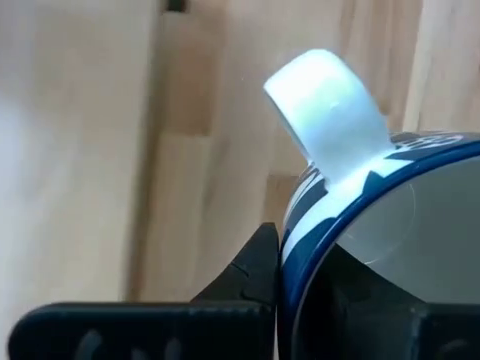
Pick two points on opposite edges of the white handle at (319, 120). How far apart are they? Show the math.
Real size ≈ 2.1 cm
Edges: (293, 138), (365, 89)
Size in the image = √((365 − 293)² + (138 − 89)²) = 87 px
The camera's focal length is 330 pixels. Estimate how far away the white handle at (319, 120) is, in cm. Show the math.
Depth = focal length × real size / size in the image = 330 × 2.1 / 87 = 8.0 cm
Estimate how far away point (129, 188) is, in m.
0.186
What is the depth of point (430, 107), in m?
0.218
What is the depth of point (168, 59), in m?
0.224
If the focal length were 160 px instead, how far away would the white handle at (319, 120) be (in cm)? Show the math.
Depth = focal length × real size / size in the image = 160 × 2.1 / 87 = 3.9 cm
